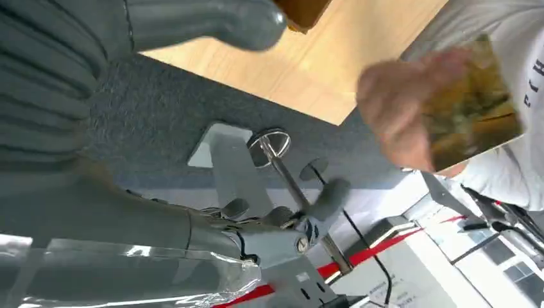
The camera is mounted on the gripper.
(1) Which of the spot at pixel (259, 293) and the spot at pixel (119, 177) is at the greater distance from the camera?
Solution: The spot at pixel (119, 177).
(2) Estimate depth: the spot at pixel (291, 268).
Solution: 45.4 in.
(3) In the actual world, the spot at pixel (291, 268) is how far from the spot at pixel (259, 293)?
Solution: 6.4 in.
